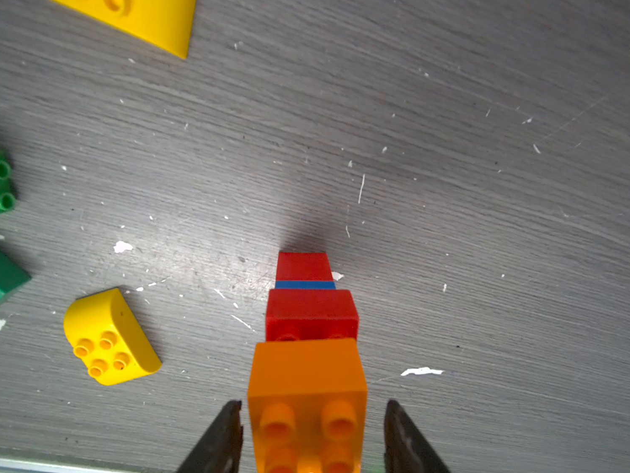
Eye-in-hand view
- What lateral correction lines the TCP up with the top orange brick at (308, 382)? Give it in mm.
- left by 3 mm
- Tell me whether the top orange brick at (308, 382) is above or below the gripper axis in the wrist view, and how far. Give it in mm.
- up by 27 mm
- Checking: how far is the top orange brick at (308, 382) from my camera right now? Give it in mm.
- 73 mm
